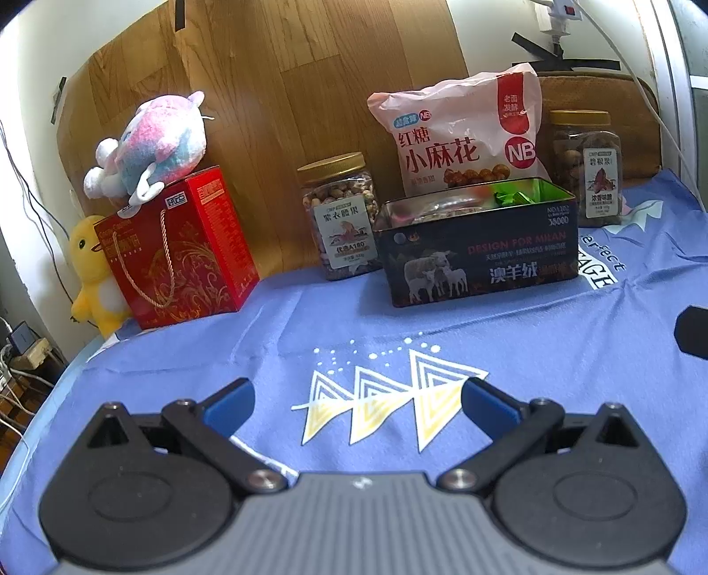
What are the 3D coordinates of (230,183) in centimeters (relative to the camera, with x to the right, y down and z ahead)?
(-21.4, -19.6, 47.9)

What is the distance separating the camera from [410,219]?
408 mm

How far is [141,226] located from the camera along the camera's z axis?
376 millimetres

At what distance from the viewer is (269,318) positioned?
0.380 metres

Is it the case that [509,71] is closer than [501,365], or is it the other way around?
[501,365]

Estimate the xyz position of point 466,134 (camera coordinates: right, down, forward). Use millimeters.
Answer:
(132, -215, 364)

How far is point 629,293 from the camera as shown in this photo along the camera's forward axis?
0.231 meters

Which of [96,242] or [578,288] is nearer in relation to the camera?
[578,288]

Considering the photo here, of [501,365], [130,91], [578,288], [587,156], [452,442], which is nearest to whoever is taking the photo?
[452,442]

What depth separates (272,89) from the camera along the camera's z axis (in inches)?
15.70

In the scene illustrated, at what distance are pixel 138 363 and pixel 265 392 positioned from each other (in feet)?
0.745

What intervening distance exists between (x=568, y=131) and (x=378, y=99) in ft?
0.874

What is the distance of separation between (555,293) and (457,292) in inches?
3.94

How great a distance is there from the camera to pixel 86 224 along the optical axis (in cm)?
39.0

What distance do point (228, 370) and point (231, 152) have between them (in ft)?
1.142

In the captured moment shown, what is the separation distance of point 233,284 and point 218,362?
15.1cm

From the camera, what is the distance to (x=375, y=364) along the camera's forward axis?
0.875ft

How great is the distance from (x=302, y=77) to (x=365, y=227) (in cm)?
24.9

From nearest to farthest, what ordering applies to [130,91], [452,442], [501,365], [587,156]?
[452,442]
[501,365]
[587,156]
[130,91]

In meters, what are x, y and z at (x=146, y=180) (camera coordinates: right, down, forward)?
(-0.265, -0.151, 0.319)

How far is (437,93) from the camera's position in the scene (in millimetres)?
356

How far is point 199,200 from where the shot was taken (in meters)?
0.373

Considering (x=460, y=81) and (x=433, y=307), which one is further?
(x=460, y=81)
